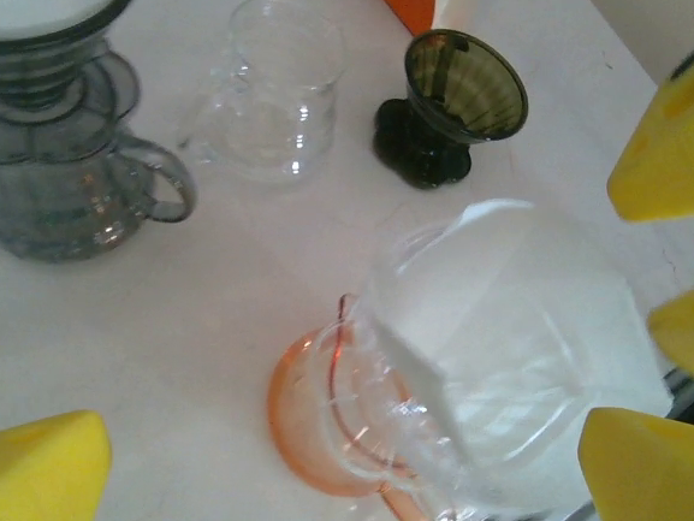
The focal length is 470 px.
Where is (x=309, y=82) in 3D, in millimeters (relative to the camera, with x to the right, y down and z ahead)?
(-33, -156, 412)

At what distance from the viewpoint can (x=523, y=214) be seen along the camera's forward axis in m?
0.175

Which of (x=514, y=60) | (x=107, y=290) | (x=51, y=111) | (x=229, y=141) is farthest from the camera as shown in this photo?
(x=514, y=60)

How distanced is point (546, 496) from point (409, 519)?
162 mm

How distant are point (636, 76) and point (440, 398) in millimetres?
639

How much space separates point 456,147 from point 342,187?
0.347 ft

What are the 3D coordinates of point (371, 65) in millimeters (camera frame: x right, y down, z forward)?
(23, -185, 447)

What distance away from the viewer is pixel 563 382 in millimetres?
185

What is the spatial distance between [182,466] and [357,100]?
0.321 meters

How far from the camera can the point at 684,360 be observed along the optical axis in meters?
0.090

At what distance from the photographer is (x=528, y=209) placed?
0.573ft

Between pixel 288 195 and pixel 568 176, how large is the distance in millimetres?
295

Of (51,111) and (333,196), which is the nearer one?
(51,111)

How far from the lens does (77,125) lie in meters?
0.221

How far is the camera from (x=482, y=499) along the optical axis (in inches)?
6.02

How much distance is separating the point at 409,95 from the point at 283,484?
278 mm

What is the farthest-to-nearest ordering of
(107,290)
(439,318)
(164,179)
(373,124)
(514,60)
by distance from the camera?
(514,60), (373,124), (164,179), (107,290), (439,318)

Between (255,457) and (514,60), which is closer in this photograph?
(255,457)

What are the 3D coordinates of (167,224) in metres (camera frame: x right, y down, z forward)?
(-0.122, -0.025, 0.319)

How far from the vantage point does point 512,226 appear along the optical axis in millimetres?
178

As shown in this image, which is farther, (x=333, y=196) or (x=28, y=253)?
(x=333, y=196)

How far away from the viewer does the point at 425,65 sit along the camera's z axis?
0.378 meters

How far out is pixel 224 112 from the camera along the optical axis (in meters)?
0.370
